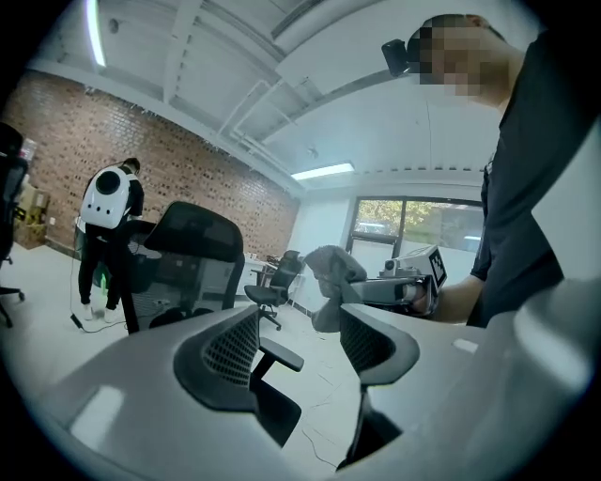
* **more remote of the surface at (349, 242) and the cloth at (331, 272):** The surface at (349, 242)
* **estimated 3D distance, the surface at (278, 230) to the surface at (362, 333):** 3.3 m
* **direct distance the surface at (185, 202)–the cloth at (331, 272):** 0.5 m
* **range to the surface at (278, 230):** 3.3 m
